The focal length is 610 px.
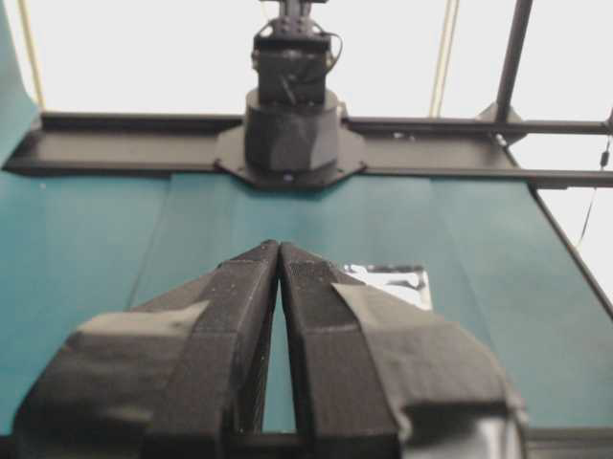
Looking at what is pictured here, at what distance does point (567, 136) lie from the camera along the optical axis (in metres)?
0.909

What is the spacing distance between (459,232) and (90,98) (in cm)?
103.7

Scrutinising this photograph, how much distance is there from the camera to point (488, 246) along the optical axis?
2.159 feet

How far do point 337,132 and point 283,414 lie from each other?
42.6cm

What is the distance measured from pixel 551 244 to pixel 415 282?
181 millimetres

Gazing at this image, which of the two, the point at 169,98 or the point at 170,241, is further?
the point at 169,98

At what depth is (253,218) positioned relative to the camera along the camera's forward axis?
69.4cm

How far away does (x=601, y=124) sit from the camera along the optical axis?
0.905 m

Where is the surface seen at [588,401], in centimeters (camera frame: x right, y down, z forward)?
(23.2, 13.9, 47.8)

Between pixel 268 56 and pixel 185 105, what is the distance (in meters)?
0.732

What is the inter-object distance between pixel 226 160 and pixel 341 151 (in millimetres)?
153

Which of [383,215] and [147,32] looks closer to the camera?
[383,215]

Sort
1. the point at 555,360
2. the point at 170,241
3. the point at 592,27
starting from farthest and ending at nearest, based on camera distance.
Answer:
the point at 592,27 → the point at 170,241 → the point at 555,360

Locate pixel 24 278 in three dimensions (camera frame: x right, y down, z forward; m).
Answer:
(-0.267, 0.053, 0.600)

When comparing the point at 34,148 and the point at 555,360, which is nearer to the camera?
the point at 555,360

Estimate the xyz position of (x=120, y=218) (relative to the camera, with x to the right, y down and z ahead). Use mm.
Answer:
(-201, -8, 700)

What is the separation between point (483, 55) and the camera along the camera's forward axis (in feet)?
4.355

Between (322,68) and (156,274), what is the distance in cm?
30.6

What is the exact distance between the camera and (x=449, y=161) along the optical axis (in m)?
0.832

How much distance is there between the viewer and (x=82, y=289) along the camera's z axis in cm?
58.8

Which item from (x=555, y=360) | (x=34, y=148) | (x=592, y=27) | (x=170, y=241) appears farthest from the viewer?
(x=592, y=27)

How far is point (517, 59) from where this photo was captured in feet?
2.755

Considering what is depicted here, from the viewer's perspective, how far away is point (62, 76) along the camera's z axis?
140.2 cm
